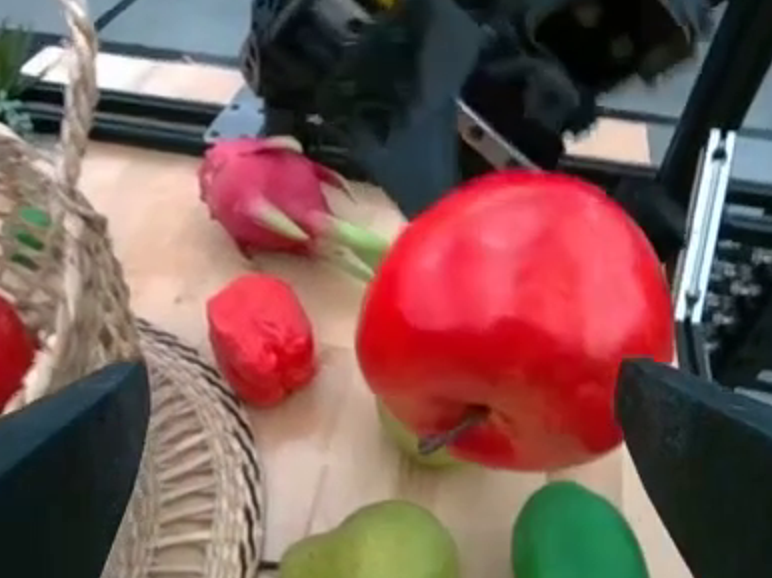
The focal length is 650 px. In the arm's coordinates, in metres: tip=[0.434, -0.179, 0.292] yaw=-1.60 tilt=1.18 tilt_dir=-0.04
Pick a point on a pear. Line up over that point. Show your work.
Pear: at (369, 565)
Going straight down, the gripper lands: below the image
Gap right in the image ≈ 0.020 m
Gap up in the image ≈ 0.068 m
Image right, in the arm's axes = (cos(yaw), sin(yaw)) = (cos(-1.60), sin(-1.60)) = (-0.029, -1.000)
Image up, in the arm's axes = (-sin(yaw), cos(yaw)) = (1.000, -0.029)
Move = gap right × image right + gap up × image up = 0.020 × (-0.029, -1.000) + 0.068 × (1.000, -0.029) = (0.067, -0.022) m
Target = tip + move = (0.434, -0.179) + (0.067, -0.022) = (0.501, -0.201) m
Length of the move = √(0.067² + (-0.022)²) = 0.071 m
Already lined up (within 0.02 m)? 0.071 ≥ 0.02, so no
